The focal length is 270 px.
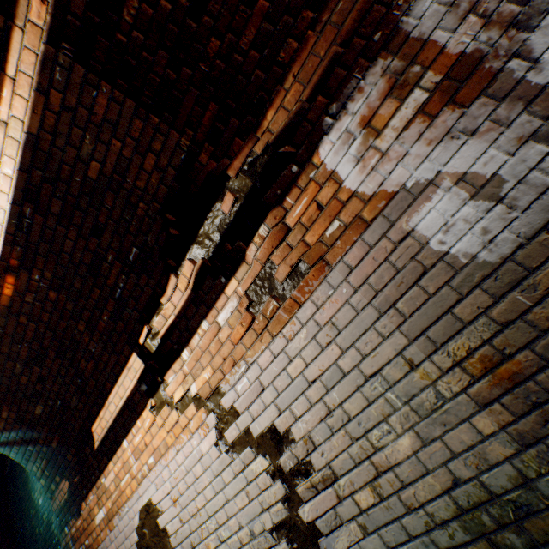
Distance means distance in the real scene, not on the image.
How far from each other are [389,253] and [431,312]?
1.14ft

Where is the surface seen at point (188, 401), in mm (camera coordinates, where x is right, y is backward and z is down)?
(-735, -2342, 1079)

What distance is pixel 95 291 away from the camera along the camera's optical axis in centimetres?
265

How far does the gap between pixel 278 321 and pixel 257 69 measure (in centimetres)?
161

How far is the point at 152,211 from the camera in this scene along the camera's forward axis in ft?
7.36

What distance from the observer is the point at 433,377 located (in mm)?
1301

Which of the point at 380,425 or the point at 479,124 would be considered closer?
the point at 479,124

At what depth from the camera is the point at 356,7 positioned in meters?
1.46

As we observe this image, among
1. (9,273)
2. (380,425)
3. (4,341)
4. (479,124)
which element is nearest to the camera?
(479,124)

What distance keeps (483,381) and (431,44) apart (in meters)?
1.57

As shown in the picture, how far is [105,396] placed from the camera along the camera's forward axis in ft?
9.95

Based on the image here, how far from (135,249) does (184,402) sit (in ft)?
4.58

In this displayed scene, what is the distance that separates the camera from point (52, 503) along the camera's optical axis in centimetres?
404

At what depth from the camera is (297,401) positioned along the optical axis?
68.3 inches

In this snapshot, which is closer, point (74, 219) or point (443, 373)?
point (443, 373)

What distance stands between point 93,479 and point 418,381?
409cm

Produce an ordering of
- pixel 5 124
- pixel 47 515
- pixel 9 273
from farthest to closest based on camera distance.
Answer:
pixel 47 515 > pixel 9 273 > pixel 5 124

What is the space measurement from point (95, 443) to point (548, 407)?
415 cm

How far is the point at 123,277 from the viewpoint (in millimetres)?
2521

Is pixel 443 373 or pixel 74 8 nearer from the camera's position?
pixel 443 373

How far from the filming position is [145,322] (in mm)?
2533

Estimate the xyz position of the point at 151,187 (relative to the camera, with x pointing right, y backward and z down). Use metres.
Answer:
(-0.98, -2.18, -0.69)

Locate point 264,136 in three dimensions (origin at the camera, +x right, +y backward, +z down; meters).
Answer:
(-0.06, -1.77, -0.89)
